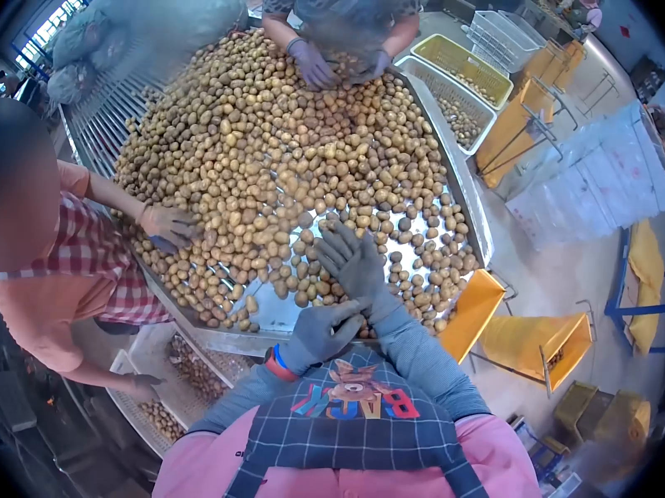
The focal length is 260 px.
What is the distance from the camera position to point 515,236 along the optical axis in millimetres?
1528

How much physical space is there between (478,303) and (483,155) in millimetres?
1116

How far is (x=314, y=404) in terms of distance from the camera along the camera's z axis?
0.256m

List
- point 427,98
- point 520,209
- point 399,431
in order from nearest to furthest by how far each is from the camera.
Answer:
point 399,431 → point 427,98 → point 520,209

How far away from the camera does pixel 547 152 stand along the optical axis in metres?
1.346

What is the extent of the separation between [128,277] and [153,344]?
0.554 m

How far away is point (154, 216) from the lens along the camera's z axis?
53.0cm

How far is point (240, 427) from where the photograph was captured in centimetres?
22.7

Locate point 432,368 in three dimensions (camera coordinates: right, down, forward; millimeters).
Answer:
(162, 193, 356)

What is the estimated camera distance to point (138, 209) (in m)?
0.508

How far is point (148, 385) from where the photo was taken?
0.505 metres

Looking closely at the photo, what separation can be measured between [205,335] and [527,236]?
1.996 metres

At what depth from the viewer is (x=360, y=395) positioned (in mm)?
272

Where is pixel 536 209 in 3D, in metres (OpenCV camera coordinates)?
(1.369, -0.252, 1.292)

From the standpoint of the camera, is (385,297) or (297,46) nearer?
(385,297)

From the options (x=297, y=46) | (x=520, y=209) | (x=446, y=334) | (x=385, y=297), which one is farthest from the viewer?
(x=520, y=209)

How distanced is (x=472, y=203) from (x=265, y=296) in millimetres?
598

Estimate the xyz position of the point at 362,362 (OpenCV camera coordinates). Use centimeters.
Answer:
(5.1, 19.2, 39.8)

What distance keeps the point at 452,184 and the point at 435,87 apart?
869 millimetres

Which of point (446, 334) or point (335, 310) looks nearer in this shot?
point (335, 310)

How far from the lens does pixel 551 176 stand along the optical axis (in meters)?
1.033

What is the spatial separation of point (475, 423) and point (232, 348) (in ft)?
1.759

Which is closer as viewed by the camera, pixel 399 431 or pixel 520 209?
pixel 399 431
